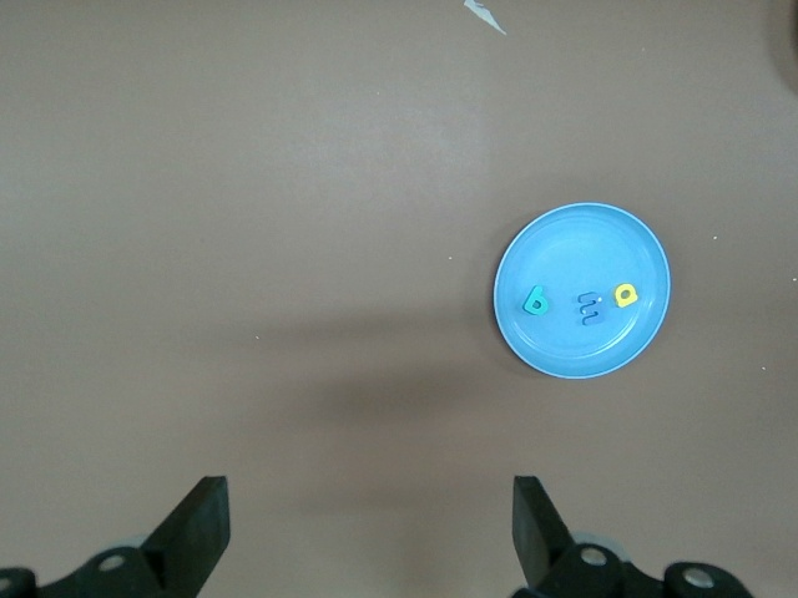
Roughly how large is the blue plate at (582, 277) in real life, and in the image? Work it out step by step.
Actual span ≈ 19.5 cm
Edges: (494, 290), (670, 290)
Span in pixels = 670 − 494 = 176 px
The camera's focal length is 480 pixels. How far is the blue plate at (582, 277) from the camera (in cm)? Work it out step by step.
Depth = focal length × actual span ÷ span in pixels = 480 × 19.5 ÷ 176 = 53.2 cm
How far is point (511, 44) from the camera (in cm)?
50.7
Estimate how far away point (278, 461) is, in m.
0.580
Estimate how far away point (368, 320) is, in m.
0.554
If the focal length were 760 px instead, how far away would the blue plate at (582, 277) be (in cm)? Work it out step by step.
Depth = focal length × actual span ÷ span in pixels = 760 × 19.5 ÷ 176 = 84.2 cm
